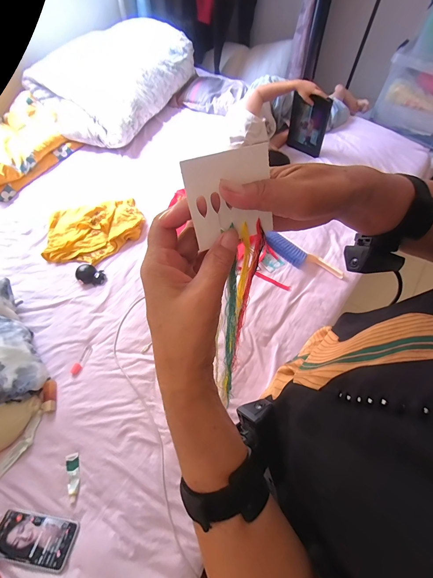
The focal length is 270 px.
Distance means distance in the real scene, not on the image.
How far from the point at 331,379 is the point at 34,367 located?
0.750 metres

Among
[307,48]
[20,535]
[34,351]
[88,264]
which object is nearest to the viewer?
[20,535]

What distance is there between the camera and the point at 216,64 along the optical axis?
169.4 centimetres

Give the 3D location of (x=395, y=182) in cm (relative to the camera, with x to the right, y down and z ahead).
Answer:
(16.1, -9.6, 24.3)

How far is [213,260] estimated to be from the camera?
0.622 ft

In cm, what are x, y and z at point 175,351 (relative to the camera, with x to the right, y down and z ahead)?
(-2.7, 4.2, 18.1)

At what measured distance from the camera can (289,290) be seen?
0.899m

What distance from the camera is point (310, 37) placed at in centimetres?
143.6

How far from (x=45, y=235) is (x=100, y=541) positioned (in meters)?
0.947

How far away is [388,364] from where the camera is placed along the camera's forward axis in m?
0.225

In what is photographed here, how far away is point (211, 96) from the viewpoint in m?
1.482

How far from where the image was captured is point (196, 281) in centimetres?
18.6

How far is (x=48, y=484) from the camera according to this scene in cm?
62.3

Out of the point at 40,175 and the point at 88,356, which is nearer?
the point at 88,356

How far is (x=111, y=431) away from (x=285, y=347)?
51.9 cm

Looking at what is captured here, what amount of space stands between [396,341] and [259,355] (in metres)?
0.591

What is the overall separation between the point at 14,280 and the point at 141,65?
1183mm

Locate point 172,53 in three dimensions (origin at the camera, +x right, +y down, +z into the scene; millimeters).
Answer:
(-224, -1202, 1380)

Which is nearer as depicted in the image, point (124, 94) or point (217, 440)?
point (217, 440)

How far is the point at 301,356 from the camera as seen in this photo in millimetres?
419

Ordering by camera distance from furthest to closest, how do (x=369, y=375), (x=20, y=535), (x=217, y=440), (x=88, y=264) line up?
(x=88, y=264) → (x=20, y=535) → (x=369, y=375) → (x=217, y=440)

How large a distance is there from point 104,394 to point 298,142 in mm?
1309

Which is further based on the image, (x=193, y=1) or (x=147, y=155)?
(x=193, y=1)
